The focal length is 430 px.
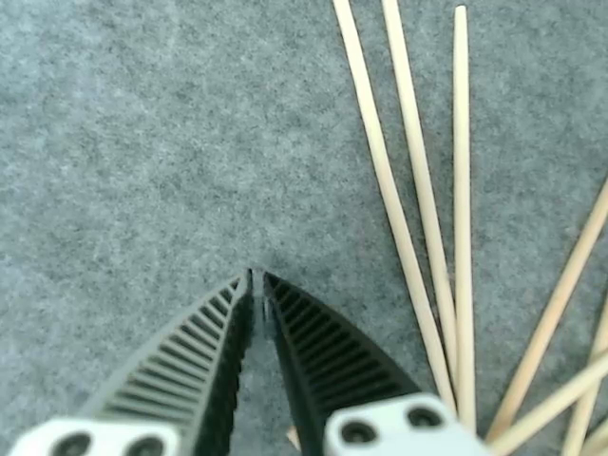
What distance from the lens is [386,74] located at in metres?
0.168

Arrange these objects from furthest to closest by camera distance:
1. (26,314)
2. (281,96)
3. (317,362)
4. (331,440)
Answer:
(281,96)
(26,314)
(317,362)
(331,440)

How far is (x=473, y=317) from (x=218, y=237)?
10.2cm

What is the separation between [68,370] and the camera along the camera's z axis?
5.22 inches

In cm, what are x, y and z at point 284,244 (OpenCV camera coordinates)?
(-0.7, 0.6, 15.1)

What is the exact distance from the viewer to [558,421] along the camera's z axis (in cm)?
16.8

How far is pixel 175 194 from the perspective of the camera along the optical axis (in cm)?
14.4

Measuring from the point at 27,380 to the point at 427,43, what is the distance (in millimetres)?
185

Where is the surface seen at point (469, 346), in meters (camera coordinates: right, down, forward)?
(0.061, 0.043, 0.157)

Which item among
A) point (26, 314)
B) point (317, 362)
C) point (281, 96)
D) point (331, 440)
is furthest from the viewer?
point (281, 96)

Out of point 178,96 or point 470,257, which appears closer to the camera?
point 178,96

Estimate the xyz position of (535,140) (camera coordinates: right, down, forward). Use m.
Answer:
(0.097, -0.037, 0.180)

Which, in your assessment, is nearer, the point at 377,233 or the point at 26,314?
the point at 26,314

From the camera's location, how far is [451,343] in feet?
0.522

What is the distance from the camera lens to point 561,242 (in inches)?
6.99

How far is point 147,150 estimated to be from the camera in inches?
5.66

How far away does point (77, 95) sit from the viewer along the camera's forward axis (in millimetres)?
140

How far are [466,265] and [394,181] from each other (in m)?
0.041

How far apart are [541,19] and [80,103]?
19.0 cm

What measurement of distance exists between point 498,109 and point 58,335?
0.182m

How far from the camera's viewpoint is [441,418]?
7.5 centimetres

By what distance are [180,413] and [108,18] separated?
13.2 centimetres

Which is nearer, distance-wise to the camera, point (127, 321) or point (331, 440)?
point (331, 440)
